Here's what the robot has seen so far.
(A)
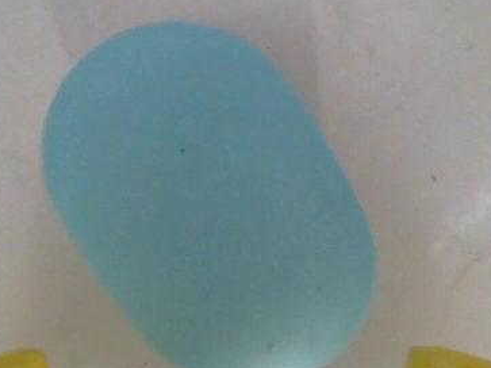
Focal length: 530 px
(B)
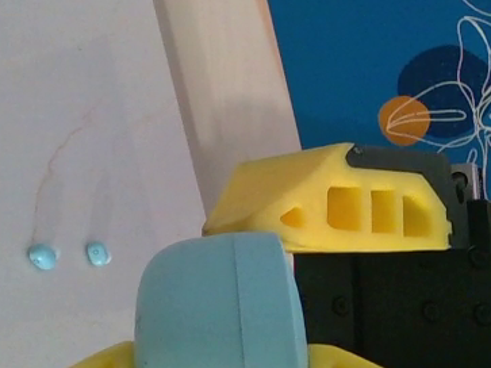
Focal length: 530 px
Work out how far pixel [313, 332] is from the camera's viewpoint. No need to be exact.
~187mm
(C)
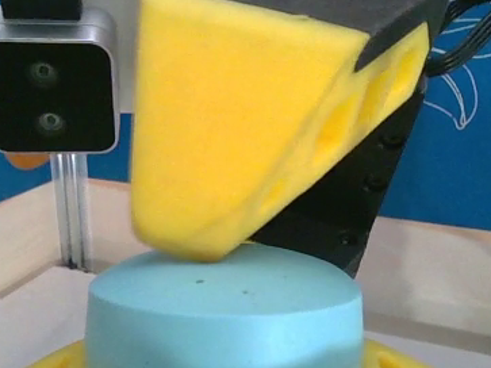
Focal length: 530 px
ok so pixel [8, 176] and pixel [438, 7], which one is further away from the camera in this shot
pixel [8, 176]
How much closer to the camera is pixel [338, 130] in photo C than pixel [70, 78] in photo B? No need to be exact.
387mm
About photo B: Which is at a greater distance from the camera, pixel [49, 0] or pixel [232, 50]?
pixel [232, 50]
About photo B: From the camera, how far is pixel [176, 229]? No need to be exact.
~605mm
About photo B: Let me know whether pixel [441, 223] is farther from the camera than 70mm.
yes
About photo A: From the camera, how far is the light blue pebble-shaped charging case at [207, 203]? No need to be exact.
~79mm
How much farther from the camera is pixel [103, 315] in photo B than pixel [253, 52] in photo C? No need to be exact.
376mm
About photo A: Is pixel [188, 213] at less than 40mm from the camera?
no
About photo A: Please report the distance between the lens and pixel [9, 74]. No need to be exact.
~97mm
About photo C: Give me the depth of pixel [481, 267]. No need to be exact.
~677mm
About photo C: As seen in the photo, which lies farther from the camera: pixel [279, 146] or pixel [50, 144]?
pixel [50, 144]
